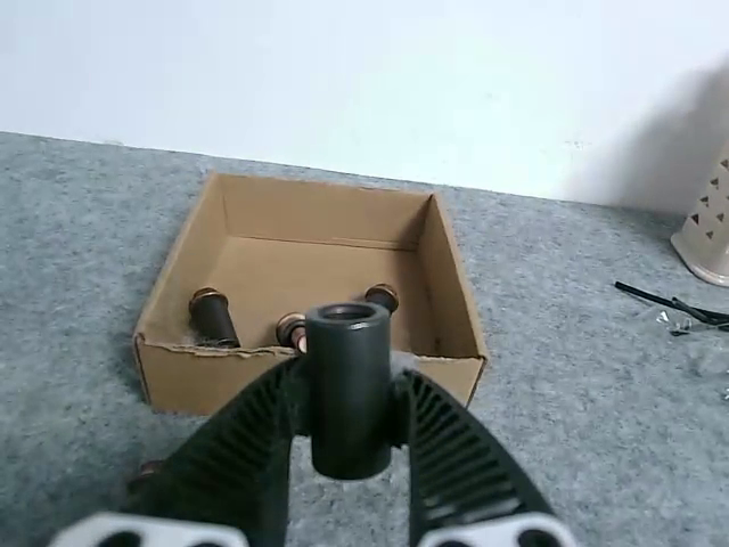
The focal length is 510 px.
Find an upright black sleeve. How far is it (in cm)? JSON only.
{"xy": [345, 341], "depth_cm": 11.4}
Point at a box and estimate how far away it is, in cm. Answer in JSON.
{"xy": [194, 376], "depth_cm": 23.4}
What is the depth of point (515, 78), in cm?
43.9
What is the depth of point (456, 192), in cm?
48.8
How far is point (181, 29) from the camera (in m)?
0.413
